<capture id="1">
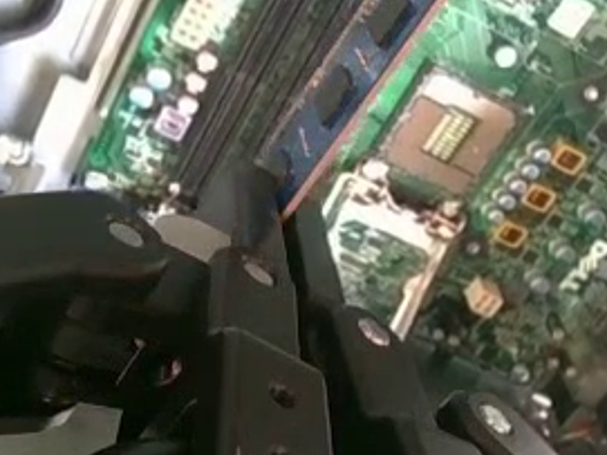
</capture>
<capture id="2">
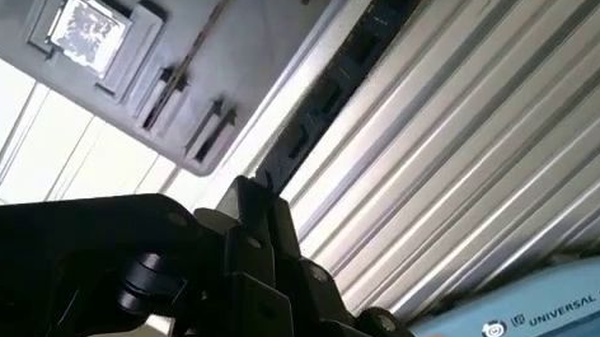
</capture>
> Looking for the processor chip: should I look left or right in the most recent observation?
left
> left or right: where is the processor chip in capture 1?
right
